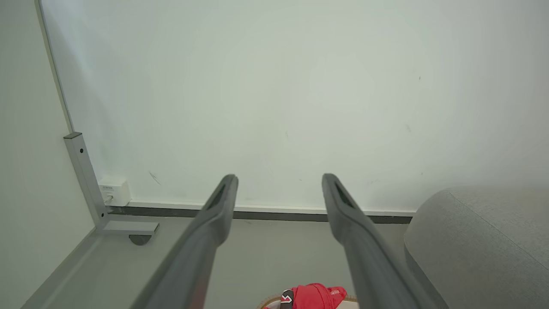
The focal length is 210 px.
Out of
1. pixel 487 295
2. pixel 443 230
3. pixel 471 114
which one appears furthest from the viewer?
pixel 471 114

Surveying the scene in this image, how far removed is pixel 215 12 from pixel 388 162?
755 millimetres

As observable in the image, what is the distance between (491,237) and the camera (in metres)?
0.429

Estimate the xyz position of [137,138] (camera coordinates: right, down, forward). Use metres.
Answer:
(-0.468, -0.086, 0.696)

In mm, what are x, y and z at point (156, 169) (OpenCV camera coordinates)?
(-429, 22, 749)

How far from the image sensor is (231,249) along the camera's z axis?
72.3cm

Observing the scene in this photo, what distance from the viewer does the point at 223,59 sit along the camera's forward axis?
60.7 centimetres

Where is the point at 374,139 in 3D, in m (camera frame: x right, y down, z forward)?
(0.354, -0.087, 0.742)

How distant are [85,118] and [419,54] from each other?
1.078 meters

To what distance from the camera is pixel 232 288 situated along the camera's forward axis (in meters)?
0.601

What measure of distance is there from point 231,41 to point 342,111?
402 mm

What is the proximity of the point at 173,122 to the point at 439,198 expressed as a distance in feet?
2.741

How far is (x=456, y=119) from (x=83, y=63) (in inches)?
48.33

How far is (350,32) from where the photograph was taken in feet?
1.939

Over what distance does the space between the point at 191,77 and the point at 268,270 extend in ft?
2.115

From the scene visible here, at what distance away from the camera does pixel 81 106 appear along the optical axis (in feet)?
2.098

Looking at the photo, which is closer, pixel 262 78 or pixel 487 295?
pixel 487 295

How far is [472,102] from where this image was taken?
2.280ft

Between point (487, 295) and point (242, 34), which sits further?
point (242, 34)

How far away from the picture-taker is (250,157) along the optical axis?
0.748 m

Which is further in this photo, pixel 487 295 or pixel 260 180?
pixel 260 180

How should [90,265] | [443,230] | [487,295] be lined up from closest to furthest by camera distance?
[487,295] → [443,230] → [90,265]

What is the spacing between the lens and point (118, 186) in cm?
72.1
